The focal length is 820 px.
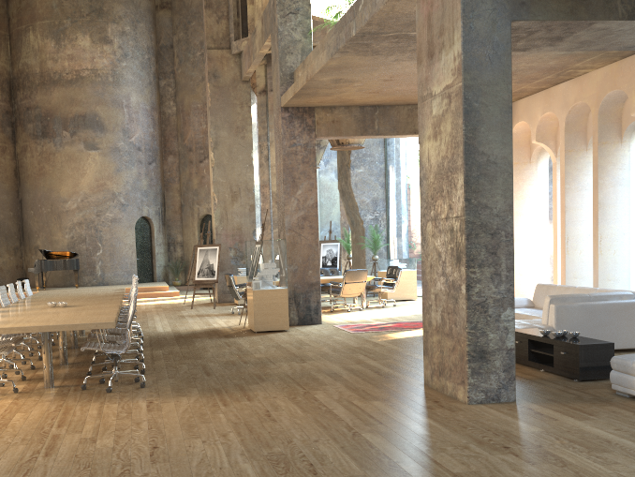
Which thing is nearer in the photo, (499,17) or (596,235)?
(499,17)

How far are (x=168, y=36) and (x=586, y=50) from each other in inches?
902

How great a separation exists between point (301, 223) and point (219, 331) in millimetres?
2407

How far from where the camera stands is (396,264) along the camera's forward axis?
29914 millimetres

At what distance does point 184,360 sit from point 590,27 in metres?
6.09

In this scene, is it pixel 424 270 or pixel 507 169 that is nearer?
pixel 507 169

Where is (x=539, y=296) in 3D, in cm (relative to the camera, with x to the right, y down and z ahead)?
(329, 88, 1251)

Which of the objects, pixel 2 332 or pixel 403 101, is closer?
pixel 2 332

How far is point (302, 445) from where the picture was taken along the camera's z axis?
231 inches

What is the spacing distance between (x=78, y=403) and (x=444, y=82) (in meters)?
4.54

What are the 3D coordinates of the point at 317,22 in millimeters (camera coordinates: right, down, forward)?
(-37, -4548, 18029)

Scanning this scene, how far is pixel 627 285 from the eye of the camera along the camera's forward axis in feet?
42.4

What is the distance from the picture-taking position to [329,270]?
19203 mm

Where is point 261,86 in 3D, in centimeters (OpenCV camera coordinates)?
(-153, -407, 2271)

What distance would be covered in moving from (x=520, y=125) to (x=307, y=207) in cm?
416

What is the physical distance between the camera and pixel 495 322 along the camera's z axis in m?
7.27

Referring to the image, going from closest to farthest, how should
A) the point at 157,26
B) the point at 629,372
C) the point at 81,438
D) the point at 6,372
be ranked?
1. the point at 81,438
2. the point at 629,372
3. the point at 6,372
4. the point at 157,26

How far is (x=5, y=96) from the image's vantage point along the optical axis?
27717mm

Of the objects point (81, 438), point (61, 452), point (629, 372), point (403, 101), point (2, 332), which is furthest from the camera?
point (403, 101)

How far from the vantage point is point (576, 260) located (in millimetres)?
13816

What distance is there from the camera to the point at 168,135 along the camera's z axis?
96.6ft

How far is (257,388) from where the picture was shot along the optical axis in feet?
27.3

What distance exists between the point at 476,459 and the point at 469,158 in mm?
2818
